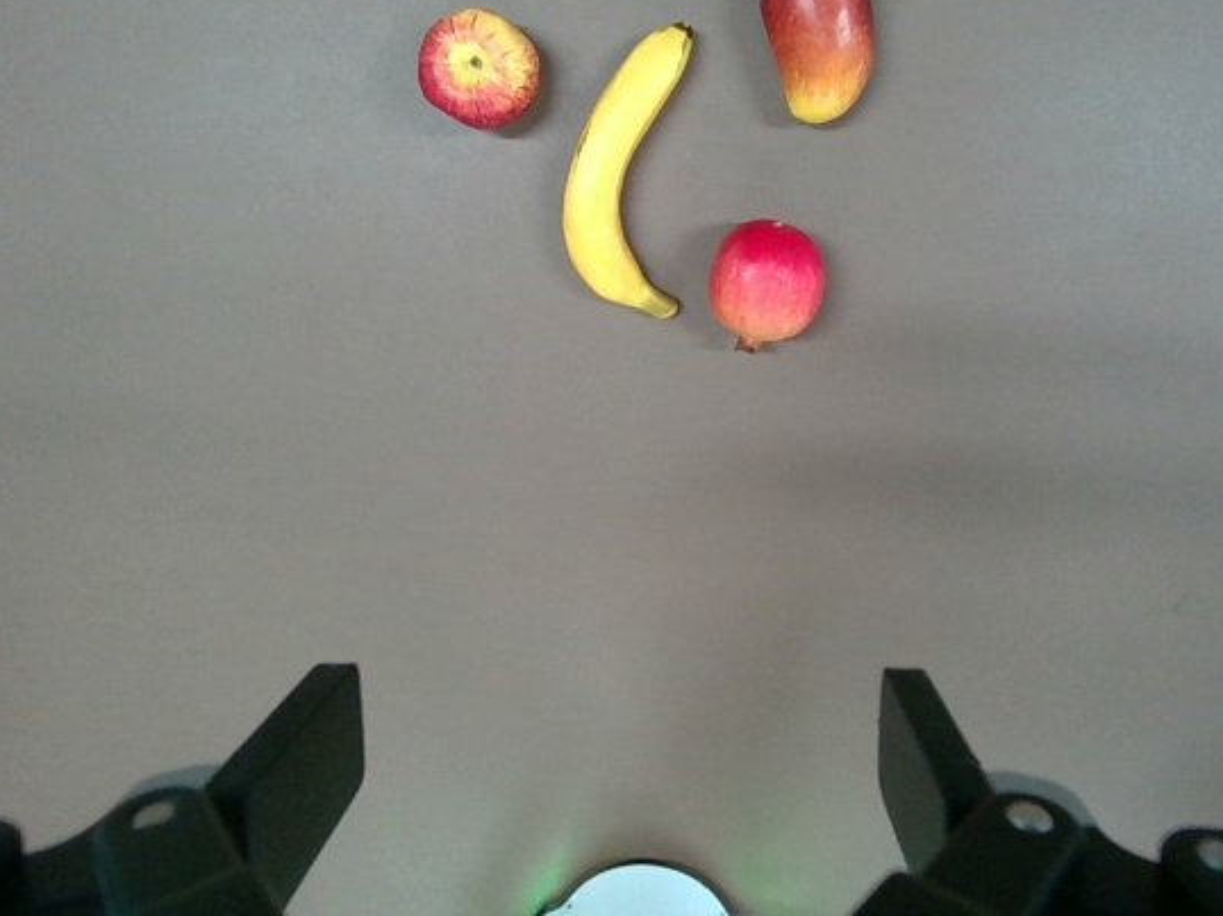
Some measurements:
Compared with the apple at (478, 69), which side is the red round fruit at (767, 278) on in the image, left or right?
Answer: right
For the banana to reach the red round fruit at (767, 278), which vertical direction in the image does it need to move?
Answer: down
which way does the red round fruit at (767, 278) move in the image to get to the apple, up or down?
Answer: up
